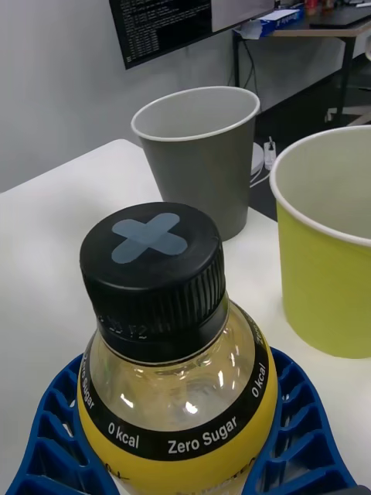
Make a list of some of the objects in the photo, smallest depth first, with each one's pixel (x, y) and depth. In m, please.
green paper cup: [321, 184]; 0.395 m
gray paper cup: [197, 143]; 0.422 m
desk: [47, 320]; 0.525 m
black monitor: [147, 30]; 1.448 m
black laptop: [343, 17]; 1.670 m
desk: [302, 29]; 1.701 m
white power adapter: [270, 152]; 2.192 m

